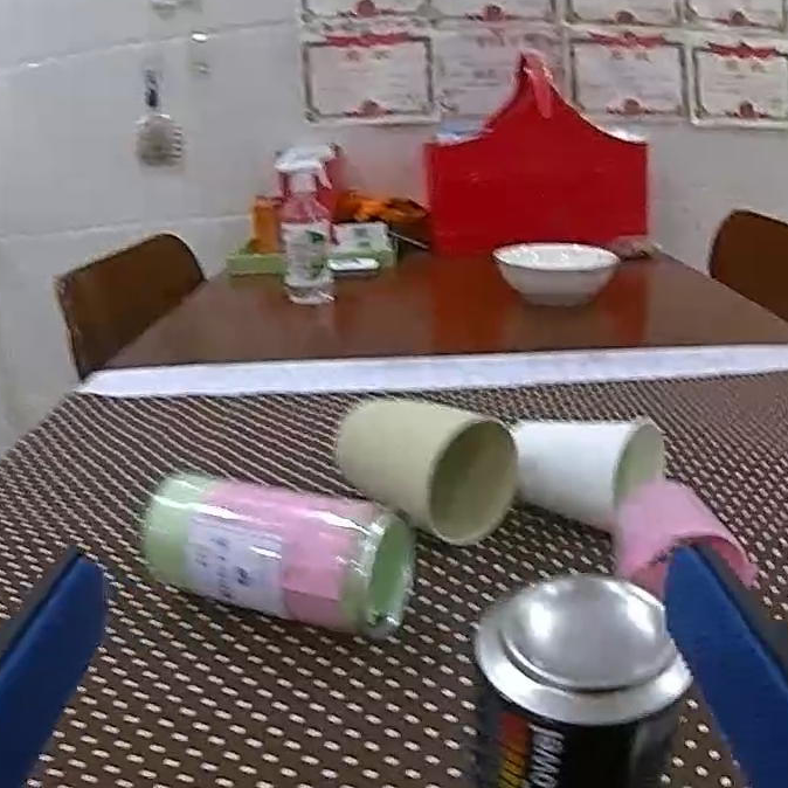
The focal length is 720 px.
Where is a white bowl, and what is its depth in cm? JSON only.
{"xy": [555, 270], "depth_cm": 92.4}
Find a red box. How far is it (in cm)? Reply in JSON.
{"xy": [534, 186], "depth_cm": 127.8}
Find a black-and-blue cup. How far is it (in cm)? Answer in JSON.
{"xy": [567, 735], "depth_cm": 16.6}
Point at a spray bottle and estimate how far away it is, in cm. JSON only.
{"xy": [305, 228], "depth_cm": 100.5}
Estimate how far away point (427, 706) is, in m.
0.308
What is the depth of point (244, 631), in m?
0.363
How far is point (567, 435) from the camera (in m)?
0.440
